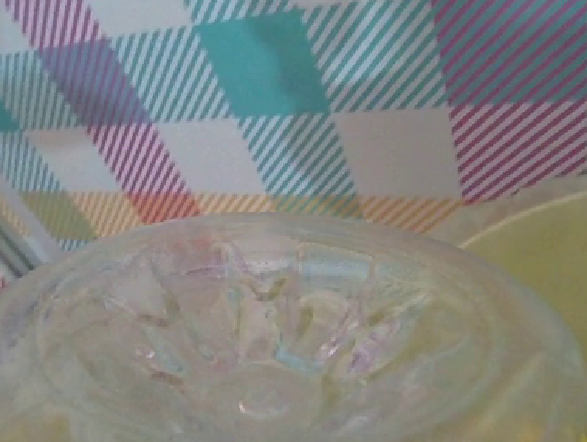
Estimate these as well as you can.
Prompt: Could you estimate how far point (327, 129) is from the camera? Roughly is fine.
Response: In camera coordinates, point (327, 129) has a depth of 48 centimeters.

Prompt: I'm trying to tell which is farther from the camera, point (312, 20) or point (104, 98).
Response: Of the two, point (312, 20) and point (104, 98), the farther is point (104, 98).

Prompt: Which one is less deep in the scene, point (315, 89) or point (92, 75)?
Response: Between point (315, 89) and point (92, 75), the lens is nearest to point (315, 89).

Prompt: Please tell me the depth of point (130, 64) as seen from the camera. Roughly is fine.
Response: Point (130, 64) appears at a camera distance of 50 centimeters.

